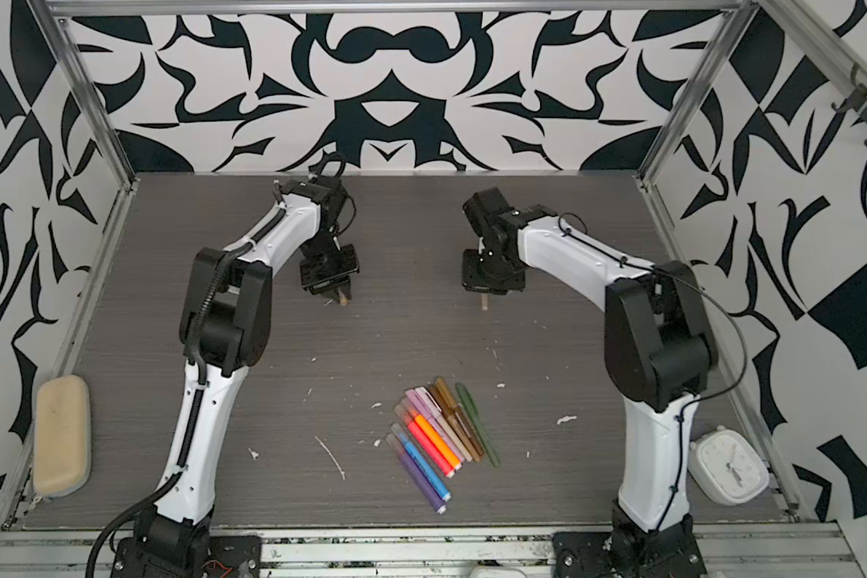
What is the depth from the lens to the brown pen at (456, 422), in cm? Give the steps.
Opposite edges: (429, 384), (482, 460)
Real span ≈ 13.8 cm
Span in pixels = √((482 - 429)² + (460 - 384)²) = 93 px
Focal length ≈ 550 px
Distance = focal length · real span / span in pixels = 550 · 13.8 / 93 = 81.6 cm
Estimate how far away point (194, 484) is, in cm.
64.6
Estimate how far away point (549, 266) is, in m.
0.692
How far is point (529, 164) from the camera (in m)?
1.263
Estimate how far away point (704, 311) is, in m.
0.559
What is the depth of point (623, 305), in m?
0.543
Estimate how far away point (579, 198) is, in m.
1.246
